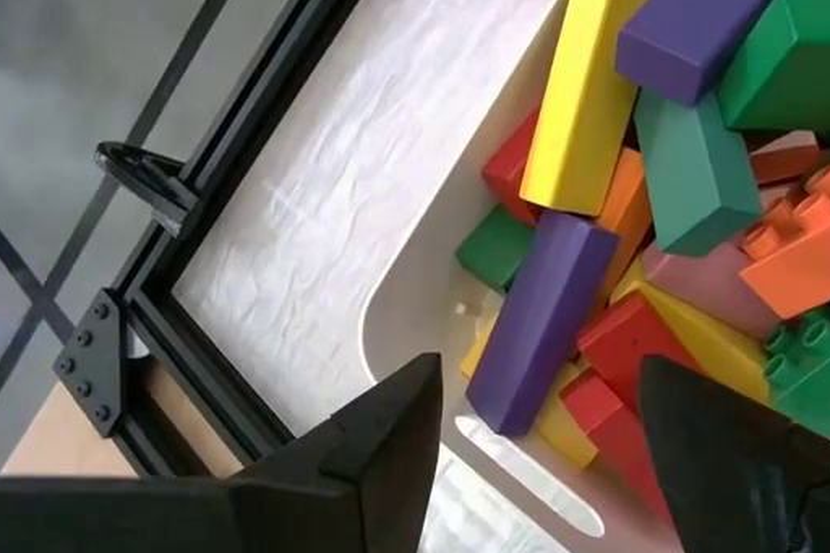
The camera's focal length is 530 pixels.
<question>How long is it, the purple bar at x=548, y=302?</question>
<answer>roughly 7.7 cm</answer>
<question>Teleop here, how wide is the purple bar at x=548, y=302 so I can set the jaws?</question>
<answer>roughly 2.6 cm</answer>
